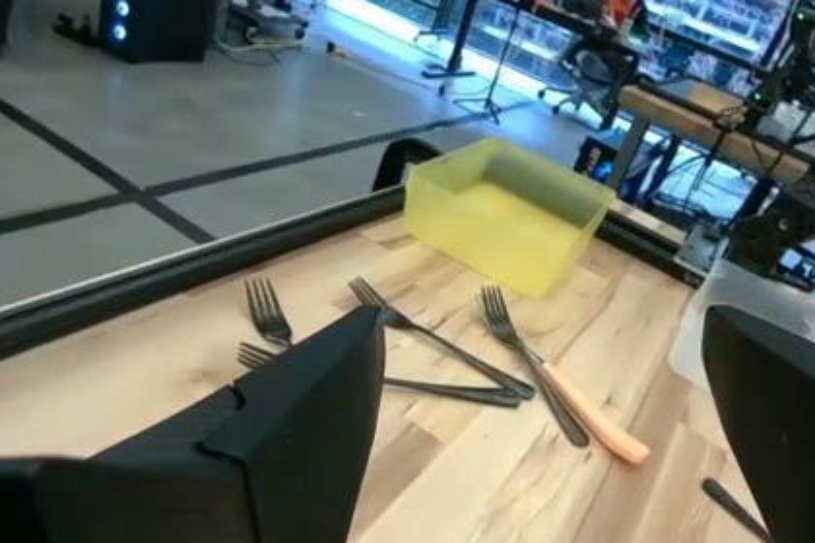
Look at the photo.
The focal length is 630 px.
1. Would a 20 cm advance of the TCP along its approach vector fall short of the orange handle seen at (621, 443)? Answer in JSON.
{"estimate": true}
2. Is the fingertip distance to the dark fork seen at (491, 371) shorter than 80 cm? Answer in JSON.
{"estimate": true}
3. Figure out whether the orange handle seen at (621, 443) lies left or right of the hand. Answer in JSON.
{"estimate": "right"}
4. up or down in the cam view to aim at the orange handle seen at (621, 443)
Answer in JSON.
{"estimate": "down"}
